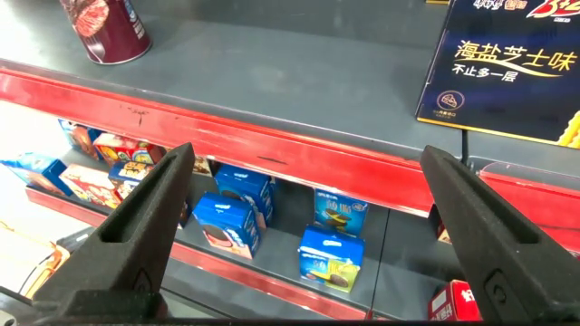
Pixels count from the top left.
- Please compute the straight-line distance between the surface at (41, 46) and the surface at (473, 66). Answer in centimetres. Reply in plain English.
- It comes to 45cm.
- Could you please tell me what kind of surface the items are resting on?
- They are resting on dark grey shelves with red front edges.
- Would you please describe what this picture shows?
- A black two-fingered gripper is in front of grey shelves with red edges, which hold small colourful packages, a dark red can and a large dark box with yellow and white Chinese writing.
- Camera-to-red strip at (271, 148) range, in centimetres? Reply in plain English.
- It's about 25cm away.
- How far does the surface at (520, 190) lie from the point of view of this shot, in centimetres? Reply in plain English.
- Estimated at 19cm.
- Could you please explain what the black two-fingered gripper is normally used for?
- It is normally used for grasping and picking up objects.
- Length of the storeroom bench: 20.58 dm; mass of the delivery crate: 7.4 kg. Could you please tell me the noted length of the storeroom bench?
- 20.58 dm
